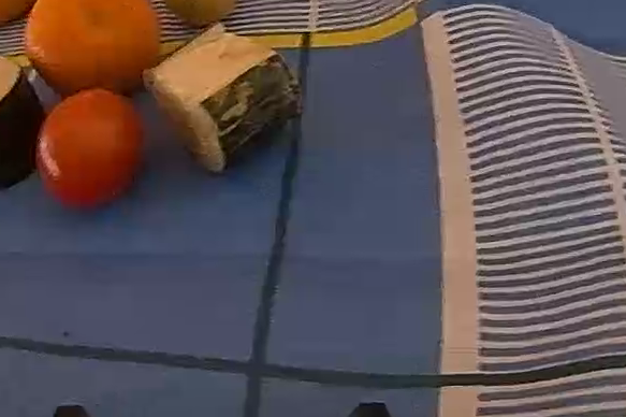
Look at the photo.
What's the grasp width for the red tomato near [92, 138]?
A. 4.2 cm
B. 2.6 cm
B. 2.6 cm
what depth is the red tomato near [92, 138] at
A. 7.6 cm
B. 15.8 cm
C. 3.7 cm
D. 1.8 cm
B. 15.8 cm
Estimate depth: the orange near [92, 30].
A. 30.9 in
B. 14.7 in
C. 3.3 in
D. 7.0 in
D. 7.0 in
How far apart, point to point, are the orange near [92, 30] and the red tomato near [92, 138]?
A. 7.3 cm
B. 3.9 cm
B. 3.9 cm
